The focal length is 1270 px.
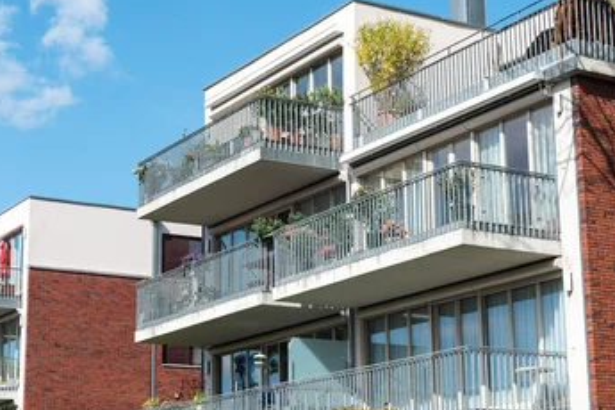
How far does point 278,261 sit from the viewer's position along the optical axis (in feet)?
76.3

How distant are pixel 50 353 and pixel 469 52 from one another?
18.8 metres

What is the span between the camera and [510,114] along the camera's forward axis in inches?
800

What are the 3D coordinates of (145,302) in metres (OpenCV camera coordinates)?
(-3.55, 2.13, 27.87)

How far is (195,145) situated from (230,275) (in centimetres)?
328

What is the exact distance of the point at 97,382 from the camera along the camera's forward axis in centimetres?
3668

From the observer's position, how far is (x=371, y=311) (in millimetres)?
23066

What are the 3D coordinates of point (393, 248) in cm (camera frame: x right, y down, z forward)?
(134, 69, 1996)

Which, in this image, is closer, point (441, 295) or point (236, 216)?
point (441, 295)

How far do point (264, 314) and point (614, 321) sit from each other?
823 centimetres

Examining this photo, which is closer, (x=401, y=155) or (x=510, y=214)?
(x=510, y=214)

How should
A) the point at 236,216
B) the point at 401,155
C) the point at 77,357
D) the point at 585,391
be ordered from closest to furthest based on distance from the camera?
the point at 585,391, the point at 401,155, the point at 236,216, the point at 77,357

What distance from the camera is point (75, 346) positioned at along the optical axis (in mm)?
36576

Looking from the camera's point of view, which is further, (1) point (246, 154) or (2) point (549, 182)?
(1) point (246, 154)

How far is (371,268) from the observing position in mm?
20412

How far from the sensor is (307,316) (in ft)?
81.6

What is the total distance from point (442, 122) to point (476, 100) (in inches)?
37.5

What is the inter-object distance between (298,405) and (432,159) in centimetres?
481

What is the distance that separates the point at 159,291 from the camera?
27479 millimetres

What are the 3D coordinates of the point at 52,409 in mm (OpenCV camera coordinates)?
(-7131, 5711, 35614)

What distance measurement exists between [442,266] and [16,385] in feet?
63.1

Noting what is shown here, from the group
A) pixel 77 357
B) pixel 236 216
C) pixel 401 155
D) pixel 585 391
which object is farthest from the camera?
pixel 77 357

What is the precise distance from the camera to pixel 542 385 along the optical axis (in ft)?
61.3
